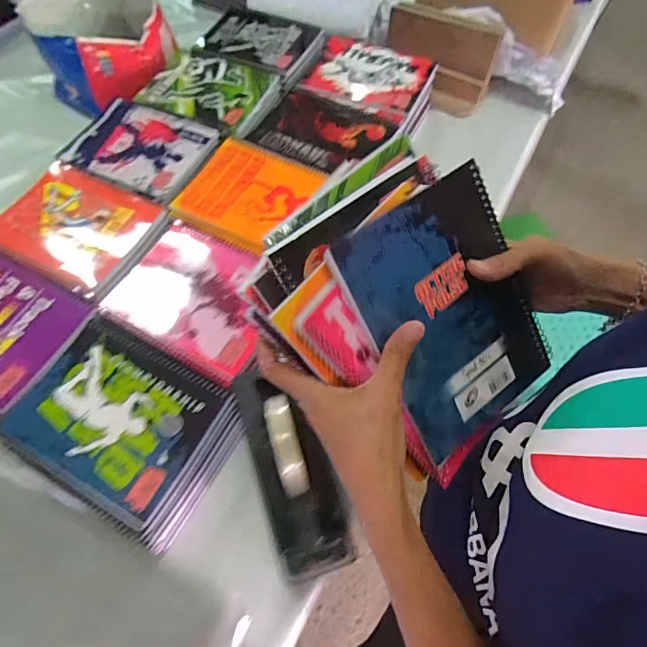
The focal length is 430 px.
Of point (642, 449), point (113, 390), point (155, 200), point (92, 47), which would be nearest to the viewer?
point (642, 449)

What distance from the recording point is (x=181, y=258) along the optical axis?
0.508m

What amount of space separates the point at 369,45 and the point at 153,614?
2.710 feet

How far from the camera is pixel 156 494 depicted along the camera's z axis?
40.1 centimetres

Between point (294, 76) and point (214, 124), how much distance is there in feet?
0.526

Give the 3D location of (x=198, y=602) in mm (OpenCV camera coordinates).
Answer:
(-125, 279, 430)

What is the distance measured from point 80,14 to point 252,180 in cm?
48.1

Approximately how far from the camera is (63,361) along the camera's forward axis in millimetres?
460

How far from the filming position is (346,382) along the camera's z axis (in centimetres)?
29.7

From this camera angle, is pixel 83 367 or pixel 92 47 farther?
pixel 92 47

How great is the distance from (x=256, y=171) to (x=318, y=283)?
35.5 cm

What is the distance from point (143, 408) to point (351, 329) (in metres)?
0.260

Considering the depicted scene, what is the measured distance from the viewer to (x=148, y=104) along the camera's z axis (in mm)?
642

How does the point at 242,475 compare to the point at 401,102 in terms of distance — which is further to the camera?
the point at 401,102

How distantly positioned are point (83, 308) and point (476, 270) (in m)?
0.424

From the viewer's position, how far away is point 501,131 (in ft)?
2.461

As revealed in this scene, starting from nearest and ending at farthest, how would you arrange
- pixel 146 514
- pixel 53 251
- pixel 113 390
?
pixel 146 514 → pixel 113 390 → pixel 53 251

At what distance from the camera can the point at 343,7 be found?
2.510ft

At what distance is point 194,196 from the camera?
1.846ft

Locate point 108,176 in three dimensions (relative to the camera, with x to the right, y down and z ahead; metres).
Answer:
(-0.291, -0.200, 0.582)

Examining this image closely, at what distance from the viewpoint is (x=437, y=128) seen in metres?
0.741

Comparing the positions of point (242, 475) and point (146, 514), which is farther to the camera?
point (242, 475)

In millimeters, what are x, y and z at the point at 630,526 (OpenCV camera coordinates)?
(136, 90, 190)
